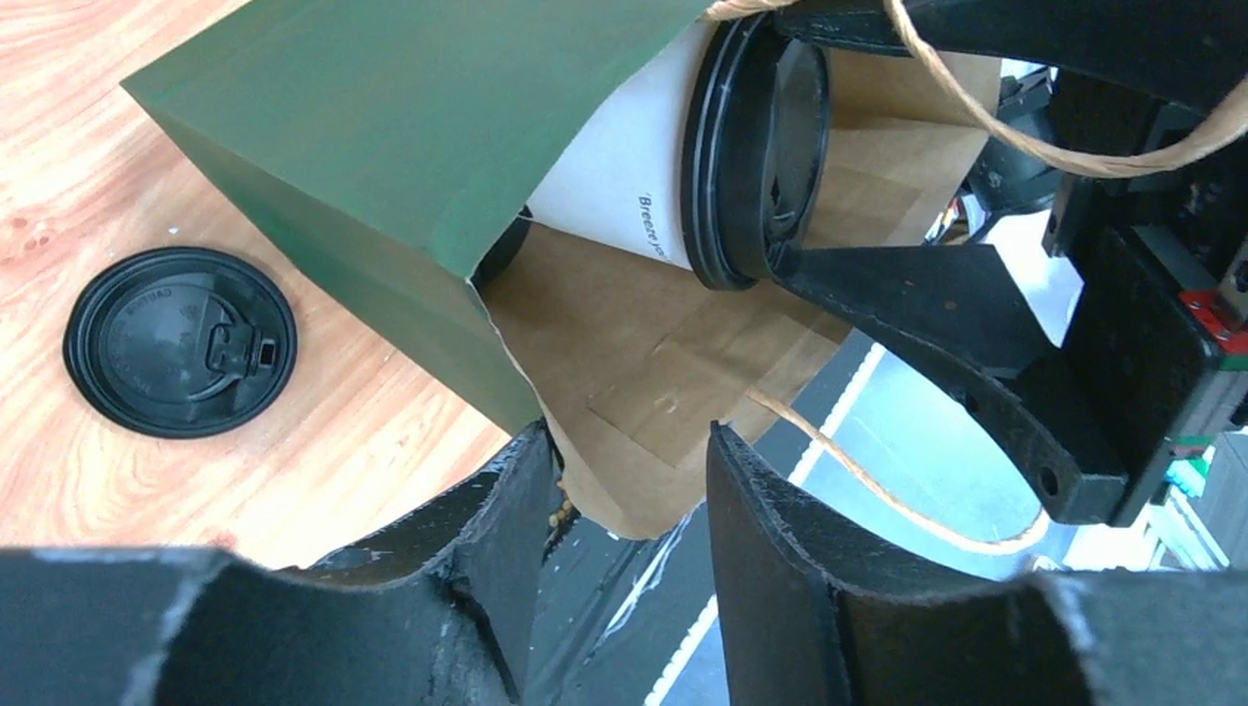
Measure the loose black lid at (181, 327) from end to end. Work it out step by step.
Physical size ≈ 9.2 cm
Opposite edges: (181, 247), (181, 439)
Size in pixels = 439 - 247 = 192 px
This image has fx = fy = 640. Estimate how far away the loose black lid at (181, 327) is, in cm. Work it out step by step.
Depth = focal length * physical size / size in pixels = 640 * 9.2 / 192 = 30.7 cm
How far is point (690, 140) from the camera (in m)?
0.17
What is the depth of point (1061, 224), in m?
0.19
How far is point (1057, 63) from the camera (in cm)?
12.4
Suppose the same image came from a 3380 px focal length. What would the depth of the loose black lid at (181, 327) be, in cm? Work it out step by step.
Depth = focal length * physical size / size in pixels = 3380 * 9.2 / 192 = 162.0 cm
